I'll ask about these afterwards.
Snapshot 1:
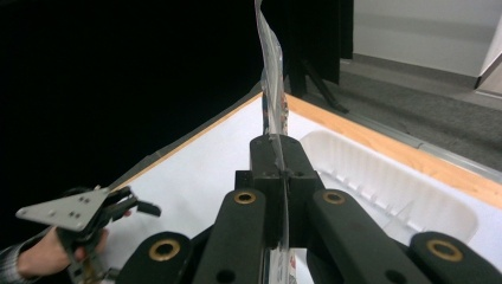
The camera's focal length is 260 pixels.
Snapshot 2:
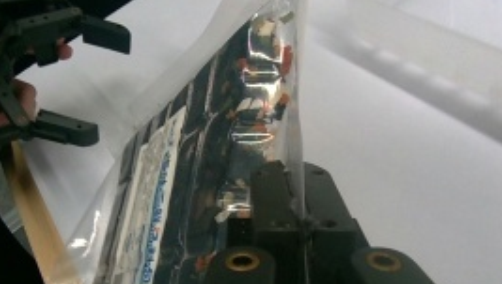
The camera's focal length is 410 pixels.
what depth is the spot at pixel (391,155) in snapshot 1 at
0.48 metres
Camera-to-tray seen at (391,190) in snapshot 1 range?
0.36 metres
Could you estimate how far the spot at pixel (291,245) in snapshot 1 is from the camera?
0.08 metres
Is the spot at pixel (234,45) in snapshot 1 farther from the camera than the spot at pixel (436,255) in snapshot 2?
yes
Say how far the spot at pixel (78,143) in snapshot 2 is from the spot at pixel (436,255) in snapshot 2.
0.24 metres
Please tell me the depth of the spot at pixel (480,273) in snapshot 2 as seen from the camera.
0.20 metres
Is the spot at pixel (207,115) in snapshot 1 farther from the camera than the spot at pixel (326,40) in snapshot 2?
yes
